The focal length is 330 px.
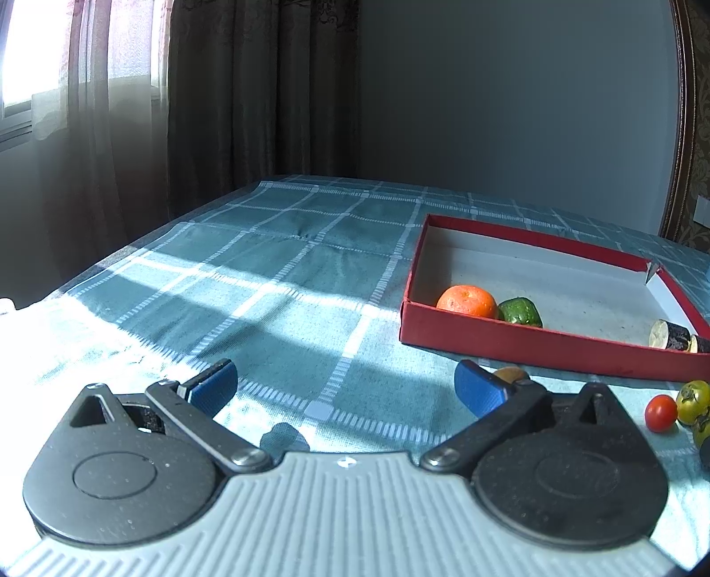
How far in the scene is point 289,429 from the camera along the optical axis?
0.509ft

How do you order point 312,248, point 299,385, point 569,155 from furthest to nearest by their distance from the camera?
point 569,155 → point 312,248 → point 299,385

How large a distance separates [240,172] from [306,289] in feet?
2.292

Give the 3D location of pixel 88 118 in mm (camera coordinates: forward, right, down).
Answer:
(479, -553, -350)

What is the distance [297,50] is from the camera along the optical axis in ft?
2.730

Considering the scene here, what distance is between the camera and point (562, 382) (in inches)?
7.18

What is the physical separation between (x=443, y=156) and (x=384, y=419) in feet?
3.940

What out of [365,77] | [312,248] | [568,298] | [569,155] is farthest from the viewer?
[365,77]

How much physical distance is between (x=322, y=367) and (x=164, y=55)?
779 mm

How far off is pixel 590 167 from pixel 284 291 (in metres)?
1.169

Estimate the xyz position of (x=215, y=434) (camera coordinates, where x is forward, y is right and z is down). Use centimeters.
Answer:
(7.1, -3.2, 3.8)

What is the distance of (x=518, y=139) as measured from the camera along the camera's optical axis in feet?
3.255

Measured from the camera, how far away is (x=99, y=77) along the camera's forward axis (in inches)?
18.24

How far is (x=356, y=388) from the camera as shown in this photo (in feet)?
0.605

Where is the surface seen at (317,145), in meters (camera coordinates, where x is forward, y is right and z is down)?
(1.178, -0.113, -0.517)

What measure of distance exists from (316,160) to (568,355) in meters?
1.169

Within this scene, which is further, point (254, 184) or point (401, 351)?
point (254, 184)

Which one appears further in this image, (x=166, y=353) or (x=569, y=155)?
(x=569, y=155)

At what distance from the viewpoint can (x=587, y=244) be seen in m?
0.315

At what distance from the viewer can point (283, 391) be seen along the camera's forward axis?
0.179m

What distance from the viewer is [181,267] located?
31.0cm

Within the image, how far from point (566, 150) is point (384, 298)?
42.77 inches

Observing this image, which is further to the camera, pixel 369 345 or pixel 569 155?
pixel 569 155
